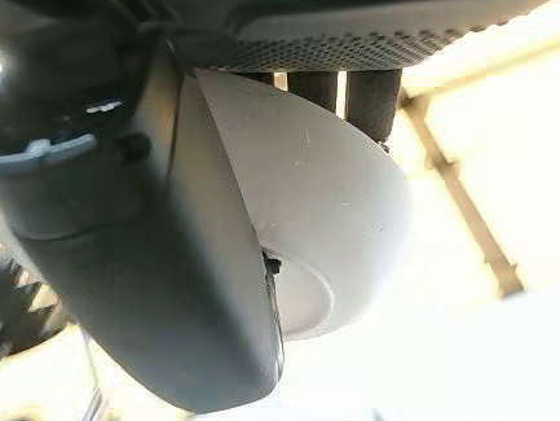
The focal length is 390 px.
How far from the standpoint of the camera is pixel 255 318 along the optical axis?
8.9 cm

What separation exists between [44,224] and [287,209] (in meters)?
0.06

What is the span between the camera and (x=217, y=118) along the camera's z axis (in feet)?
0.32

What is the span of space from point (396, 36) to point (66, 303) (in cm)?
7.5

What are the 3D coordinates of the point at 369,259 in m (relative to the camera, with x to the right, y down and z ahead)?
(0.028, 0.015, 0.125)

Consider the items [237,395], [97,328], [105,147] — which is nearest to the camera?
[105,147]

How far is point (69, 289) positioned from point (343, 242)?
7.6 centimetres

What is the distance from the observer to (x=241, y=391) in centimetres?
10.3

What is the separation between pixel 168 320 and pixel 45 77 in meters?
0.04

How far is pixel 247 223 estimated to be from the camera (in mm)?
90

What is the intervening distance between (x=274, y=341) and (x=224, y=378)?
16 mm

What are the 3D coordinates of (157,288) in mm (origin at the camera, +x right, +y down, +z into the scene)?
(-21, 13, 68)

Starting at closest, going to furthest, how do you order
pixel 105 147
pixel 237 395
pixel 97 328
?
1. pixel 105 147
2. pixel 97 328
3. pixel 237 395

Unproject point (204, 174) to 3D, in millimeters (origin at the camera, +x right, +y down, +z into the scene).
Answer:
(-12, -6, 65)

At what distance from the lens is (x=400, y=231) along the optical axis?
0.425 ft

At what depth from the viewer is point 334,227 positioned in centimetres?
11.6

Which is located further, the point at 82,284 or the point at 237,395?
the point at 237,395

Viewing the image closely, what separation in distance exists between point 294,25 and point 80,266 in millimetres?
48

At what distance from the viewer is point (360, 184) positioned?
0.12 meters

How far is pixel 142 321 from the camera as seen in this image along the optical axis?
0.244ft

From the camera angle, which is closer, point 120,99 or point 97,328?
point 120,99

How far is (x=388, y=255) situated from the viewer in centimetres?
12.9

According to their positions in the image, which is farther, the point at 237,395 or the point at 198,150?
the point at 237,395
